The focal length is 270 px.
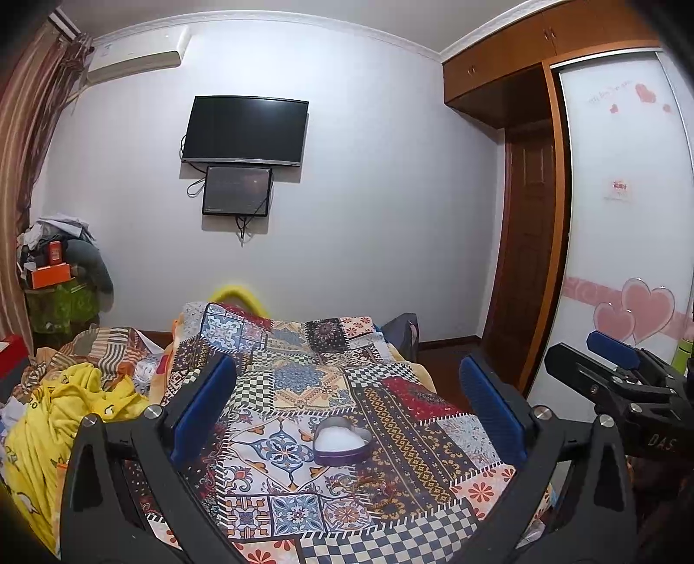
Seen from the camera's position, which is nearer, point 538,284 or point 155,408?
point 155,408

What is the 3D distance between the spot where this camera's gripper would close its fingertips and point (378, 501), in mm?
306

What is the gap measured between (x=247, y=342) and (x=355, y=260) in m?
1.094

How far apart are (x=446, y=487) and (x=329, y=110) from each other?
1868mm

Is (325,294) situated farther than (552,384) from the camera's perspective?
Yes

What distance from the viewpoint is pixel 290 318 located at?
169.7 centimetres

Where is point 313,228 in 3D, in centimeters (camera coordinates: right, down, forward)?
(-21.4, -31.7, 162.7)

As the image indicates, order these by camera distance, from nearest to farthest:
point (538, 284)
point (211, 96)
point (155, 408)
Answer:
1. point (155, 408)
2. point (211, 96)
3. point (538, 284)

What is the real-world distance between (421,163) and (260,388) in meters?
1.796

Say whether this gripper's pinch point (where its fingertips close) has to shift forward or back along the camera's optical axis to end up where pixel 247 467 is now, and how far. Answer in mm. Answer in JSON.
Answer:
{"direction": "forward", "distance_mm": 153}

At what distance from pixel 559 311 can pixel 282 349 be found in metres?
1.240

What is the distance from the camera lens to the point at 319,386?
0.551 m

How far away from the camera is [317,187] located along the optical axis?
5.172ft

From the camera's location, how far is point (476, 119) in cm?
183.2

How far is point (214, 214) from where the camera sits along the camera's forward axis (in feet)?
4.467

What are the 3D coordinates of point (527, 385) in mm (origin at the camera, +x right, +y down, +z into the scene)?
(931, 548, 1077)

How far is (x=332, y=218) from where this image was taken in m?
1.649

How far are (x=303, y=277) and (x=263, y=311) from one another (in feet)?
1.093

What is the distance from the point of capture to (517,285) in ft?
6.021

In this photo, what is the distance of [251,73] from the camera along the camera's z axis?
4.141 ft

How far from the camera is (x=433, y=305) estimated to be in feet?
6.712

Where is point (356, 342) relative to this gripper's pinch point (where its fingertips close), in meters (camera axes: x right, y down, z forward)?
(0.031, 0.195, 0.834)

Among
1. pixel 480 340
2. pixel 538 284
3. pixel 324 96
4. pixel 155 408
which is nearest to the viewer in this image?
pixel 155 408

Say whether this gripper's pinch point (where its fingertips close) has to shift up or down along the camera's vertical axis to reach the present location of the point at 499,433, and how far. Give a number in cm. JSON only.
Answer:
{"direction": "down", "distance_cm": 2.0}

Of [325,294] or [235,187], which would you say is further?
[325,294]

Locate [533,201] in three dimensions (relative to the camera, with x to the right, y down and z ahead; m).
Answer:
(1.456, -0.621, 1.667)

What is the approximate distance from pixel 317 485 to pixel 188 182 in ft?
5.338
